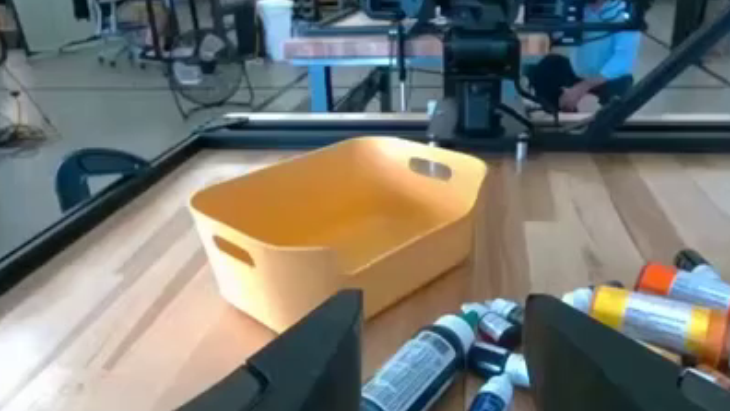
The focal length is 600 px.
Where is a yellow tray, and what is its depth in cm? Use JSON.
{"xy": [349, 216], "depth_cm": 57.3}
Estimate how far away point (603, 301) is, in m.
0.38
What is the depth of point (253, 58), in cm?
443.4
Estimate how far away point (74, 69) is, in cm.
504.5
